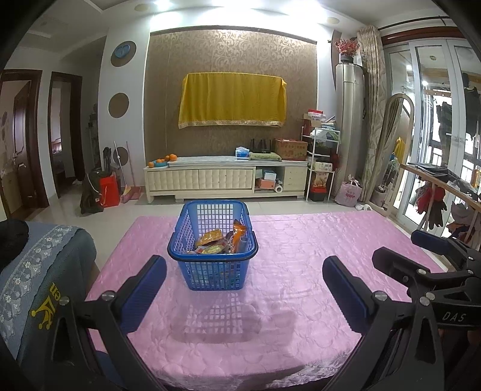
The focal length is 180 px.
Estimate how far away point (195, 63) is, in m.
1.562
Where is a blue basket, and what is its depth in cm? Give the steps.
Location: (209, 272)
Edges: (168, 245), (258, 245)
Span in the image = 258 − 168 = 90 px
Actual span ≈ 17.5 cm
Distance from the camera = focal length × actual span ÷ span in the image = 180 × 17.5 ÷ 90 = 35.0 cm
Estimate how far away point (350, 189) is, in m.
1.787
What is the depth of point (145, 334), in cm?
24.8
